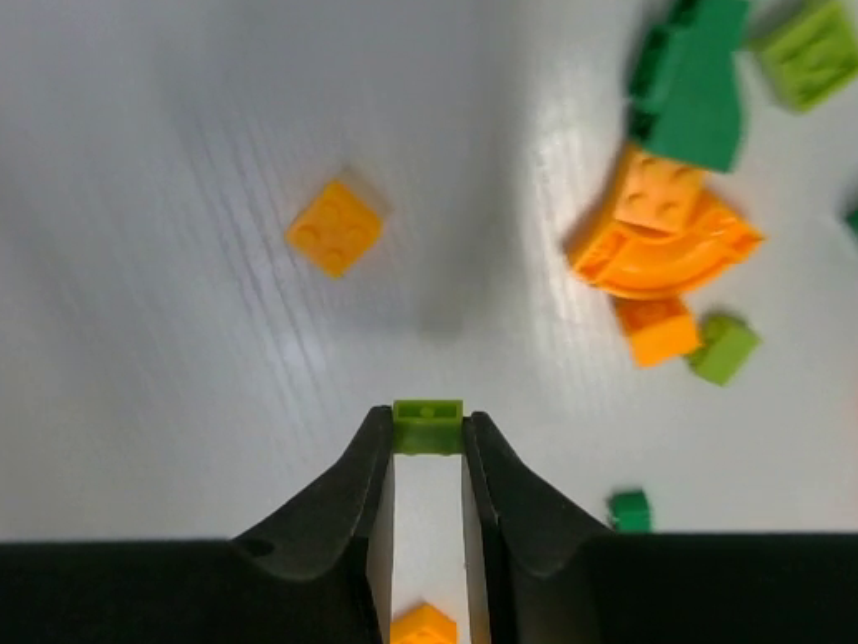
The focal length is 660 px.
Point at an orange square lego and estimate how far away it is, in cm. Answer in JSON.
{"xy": [334, 224], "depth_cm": 14.5}
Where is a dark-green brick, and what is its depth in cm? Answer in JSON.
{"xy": [694, 77], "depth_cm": 12.4}
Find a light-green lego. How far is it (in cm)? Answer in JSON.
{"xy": [427, 422], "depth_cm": 13.9}
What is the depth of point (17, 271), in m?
0.16
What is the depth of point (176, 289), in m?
0.16
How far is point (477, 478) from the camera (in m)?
0.10
